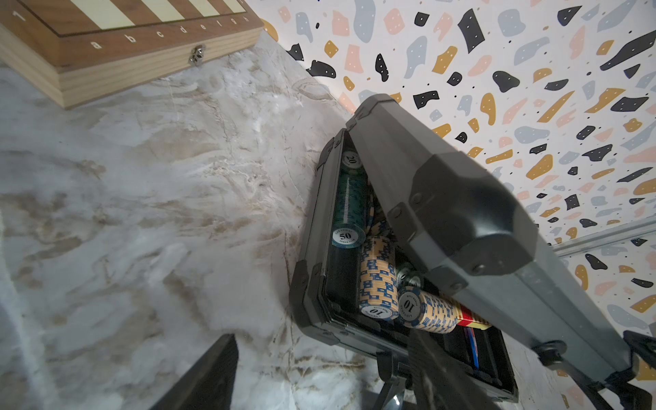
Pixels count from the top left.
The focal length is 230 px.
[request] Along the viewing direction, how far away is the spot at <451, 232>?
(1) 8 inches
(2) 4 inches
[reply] 2
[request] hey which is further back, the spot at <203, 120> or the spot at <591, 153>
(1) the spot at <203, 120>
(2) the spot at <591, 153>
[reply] 2
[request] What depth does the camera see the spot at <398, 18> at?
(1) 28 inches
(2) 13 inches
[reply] 2
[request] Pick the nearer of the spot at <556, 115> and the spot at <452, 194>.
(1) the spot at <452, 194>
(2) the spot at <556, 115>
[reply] 1
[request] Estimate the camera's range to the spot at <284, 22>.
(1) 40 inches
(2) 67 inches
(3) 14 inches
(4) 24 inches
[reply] 3
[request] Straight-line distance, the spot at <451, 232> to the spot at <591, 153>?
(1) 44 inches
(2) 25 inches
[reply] 2
